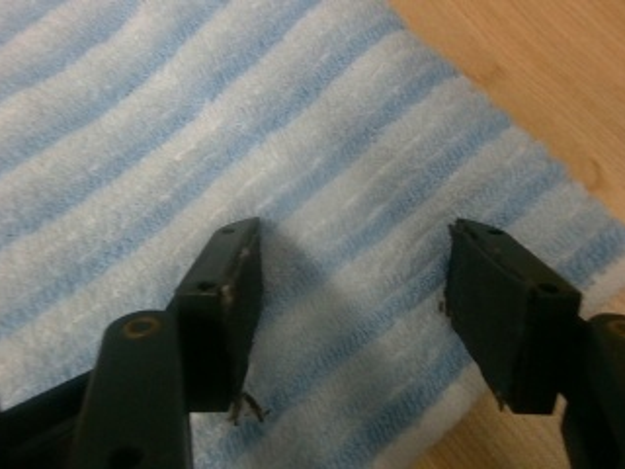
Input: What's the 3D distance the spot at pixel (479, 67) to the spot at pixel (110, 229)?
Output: 4.4 in.
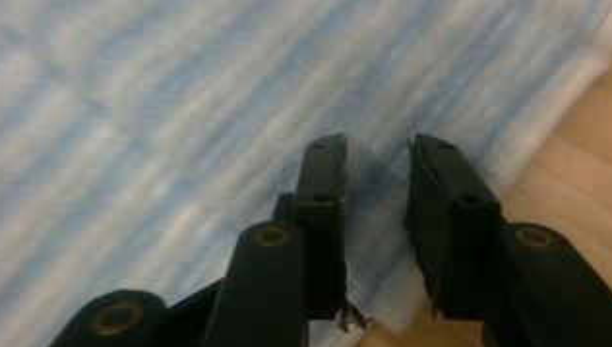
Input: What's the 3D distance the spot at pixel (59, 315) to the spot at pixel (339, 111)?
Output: 3.3 in.
